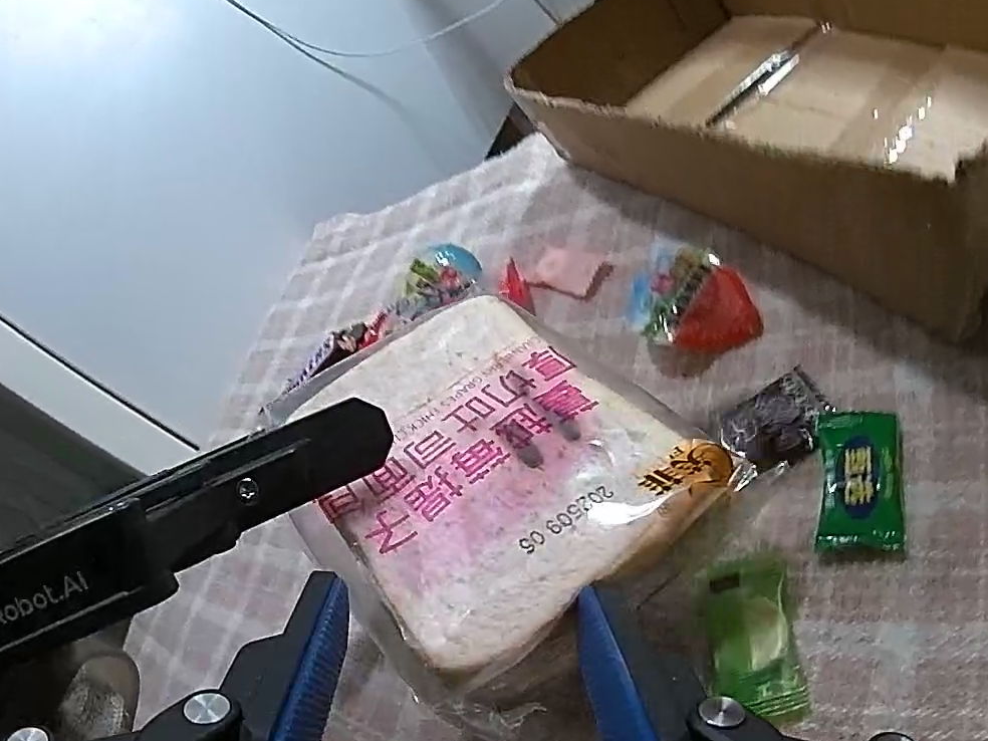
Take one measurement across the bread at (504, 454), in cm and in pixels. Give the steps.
Real span ≈ 7.2 cm
Endpoints: (363, 569), (600, 378)
Span in the image = √((600 − 363)² + (569 − 378)²) = 304 px
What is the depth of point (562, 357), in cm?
15.7
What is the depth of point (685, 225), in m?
0.237
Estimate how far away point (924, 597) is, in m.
0.114
